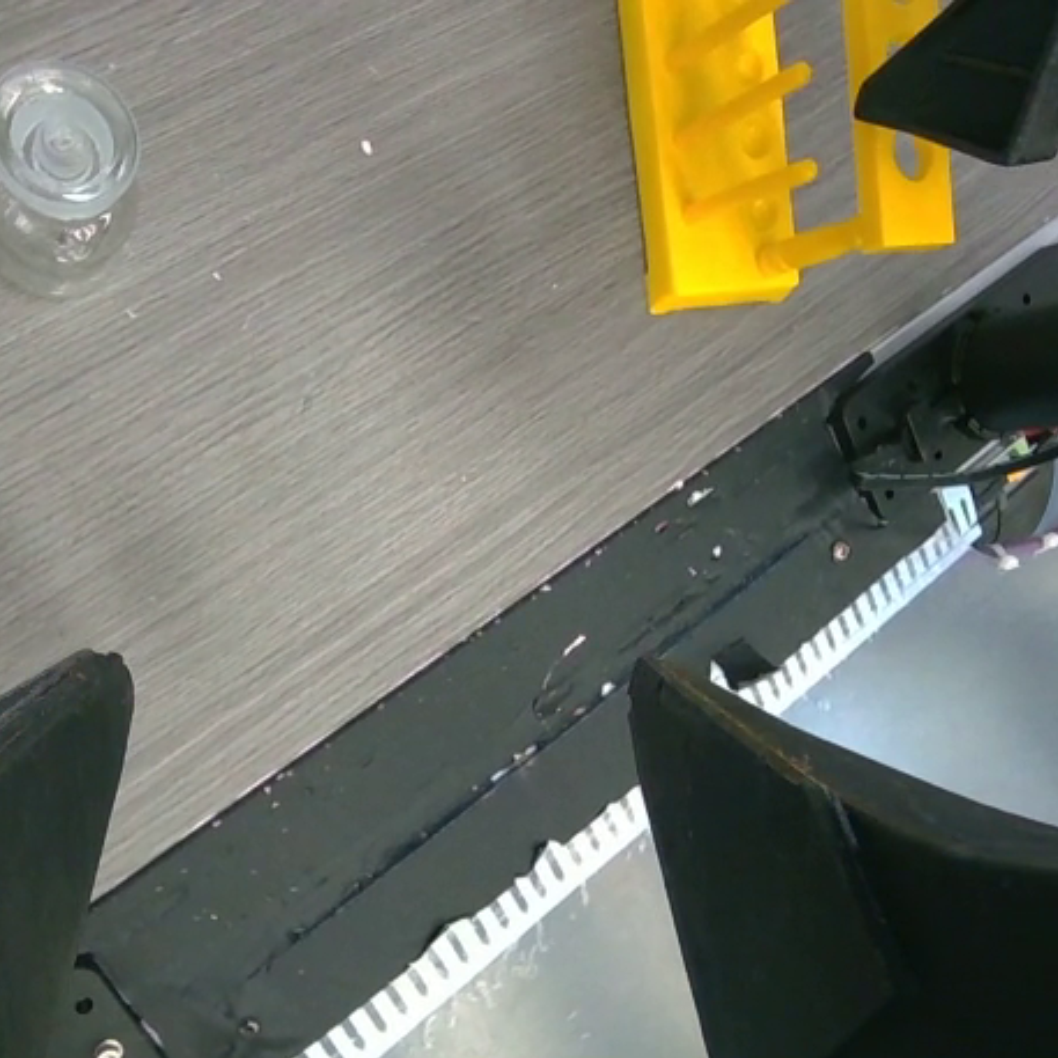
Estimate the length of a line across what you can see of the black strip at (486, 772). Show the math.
True size: about 40.3 cm
Edge pixels: (147, 1015), (863, 503)
Apparent size = sqrt((863 - 147)^2 + (1015 - 503)^2) = 880 px
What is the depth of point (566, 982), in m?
0.41
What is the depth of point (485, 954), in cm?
39.1
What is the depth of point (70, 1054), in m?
0.33
